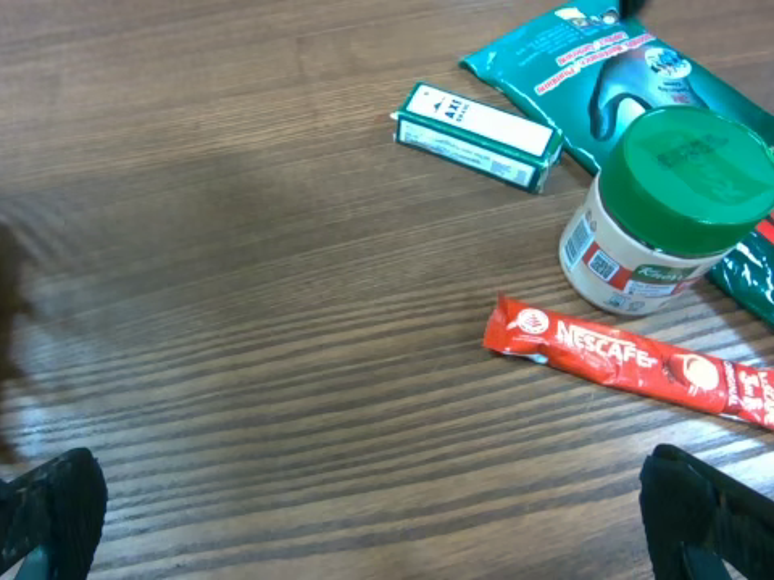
- To turn away from the lid, should the wrist camera pan left or right?
[1] right
[2] left
- 2
- Suppose the picture is rotated 270 degrees clockwise. Is the lid then in the top or bottom half?
[1] top
[2] bottom
- 1
- Scrolling through this picture from its upper end, which of the lid or the green packet near column 584, row 70 do you come across first?
[1] the lid
[2] the green packet
- 2
- In which direction, right or left, would the green packet near column 584, row 70 travel across the frame if it were taken away from the middle?
[1] right
[2] left
- 1
